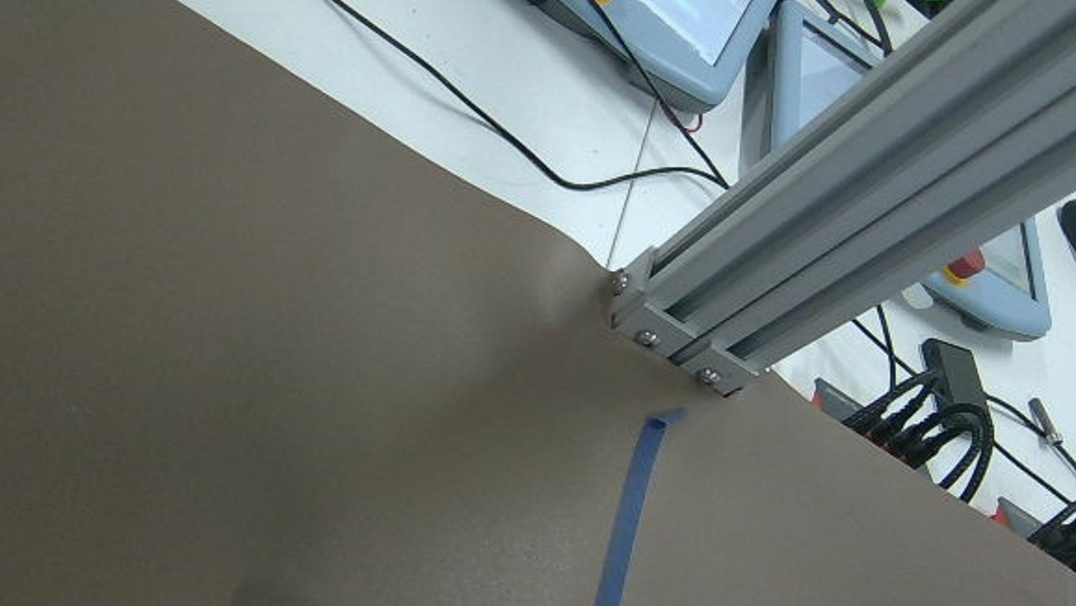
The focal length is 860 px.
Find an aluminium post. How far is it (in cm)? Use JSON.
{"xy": [844, 205], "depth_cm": 28.2}
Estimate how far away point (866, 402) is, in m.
0.584
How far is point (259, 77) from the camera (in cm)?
32.9
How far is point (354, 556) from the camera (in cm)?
26.8
